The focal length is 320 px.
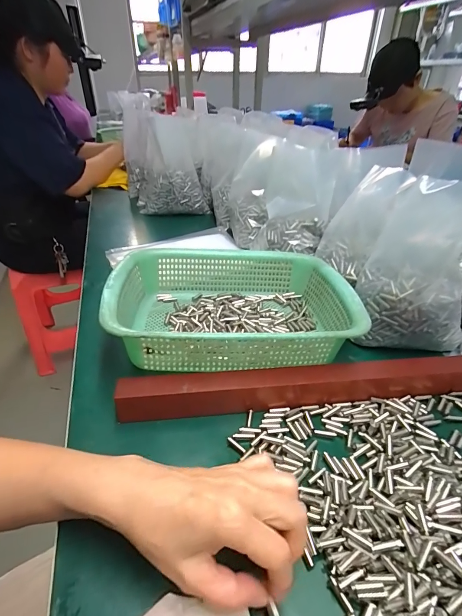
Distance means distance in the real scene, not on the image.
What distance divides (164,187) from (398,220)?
0.575m

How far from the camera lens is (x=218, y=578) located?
7.78 inches

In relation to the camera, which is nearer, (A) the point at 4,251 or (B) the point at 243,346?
(B) the point at 243,346

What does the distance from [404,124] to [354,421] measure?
1338 millimetres

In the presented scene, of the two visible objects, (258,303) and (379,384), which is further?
(258,303)

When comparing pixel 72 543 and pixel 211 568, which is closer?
pixel 211 568

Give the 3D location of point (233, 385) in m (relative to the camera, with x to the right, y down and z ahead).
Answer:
(0.002, 0.078, 0.325)

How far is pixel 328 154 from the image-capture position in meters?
0.510

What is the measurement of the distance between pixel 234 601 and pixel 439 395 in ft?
0.986

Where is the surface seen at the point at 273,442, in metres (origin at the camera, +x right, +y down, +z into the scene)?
(0.041, 0.128, 0.309)

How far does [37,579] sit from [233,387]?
339 mm

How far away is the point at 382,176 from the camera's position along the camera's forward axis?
43.8 cm

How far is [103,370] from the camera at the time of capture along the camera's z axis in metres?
0.384

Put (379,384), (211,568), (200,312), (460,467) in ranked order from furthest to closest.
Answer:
1. (200,312)
2. (379,384)
3. (460,467)
4. (211,568)

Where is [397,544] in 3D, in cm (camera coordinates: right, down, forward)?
(11.9, 16.9, 23.2)

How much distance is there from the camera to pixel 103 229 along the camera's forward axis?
0.766m

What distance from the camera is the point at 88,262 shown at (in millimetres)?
617

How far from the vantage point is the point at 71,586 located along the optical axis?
21.9 cm

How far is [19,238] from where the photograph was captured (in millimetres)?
1063

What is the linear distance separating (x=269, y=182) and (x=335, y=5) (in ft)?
2.735

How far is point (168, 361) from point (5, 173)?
38.56 inches

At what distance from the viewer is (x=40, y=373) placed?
1.411 meters

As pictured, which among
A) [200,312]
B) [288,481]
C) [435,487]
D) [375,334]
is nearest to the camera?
[288,481]
